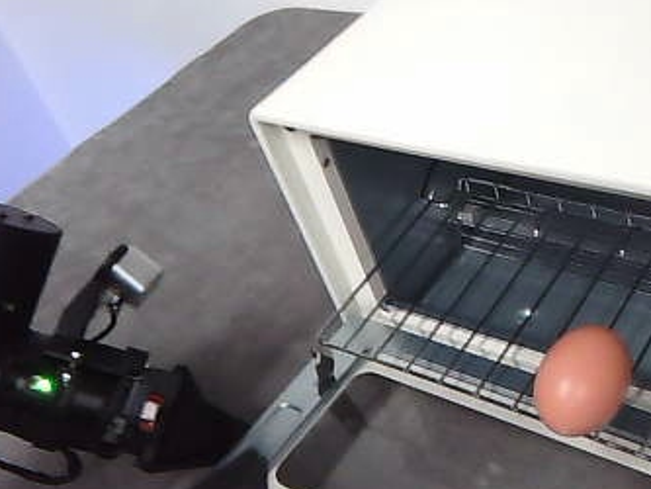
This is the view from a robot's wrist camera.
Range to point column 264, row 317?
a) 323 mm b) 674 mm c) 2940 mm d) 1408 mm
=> b)
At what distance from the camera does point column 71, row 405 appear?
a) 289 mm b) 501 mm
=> b)
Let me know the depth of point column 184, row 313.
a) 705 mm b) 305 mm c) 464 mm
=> a)
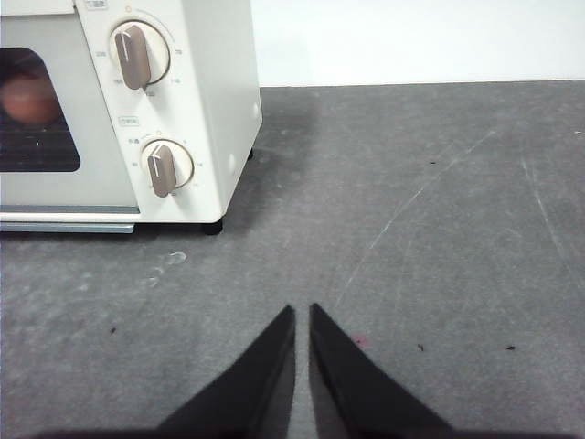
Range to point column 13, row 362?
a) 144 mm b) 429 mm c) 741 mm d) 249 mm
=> d)
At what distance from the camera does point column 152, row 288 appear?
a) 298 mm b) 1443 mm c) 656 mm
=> a)
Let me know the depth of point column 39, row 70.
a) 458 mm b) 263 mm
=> b)
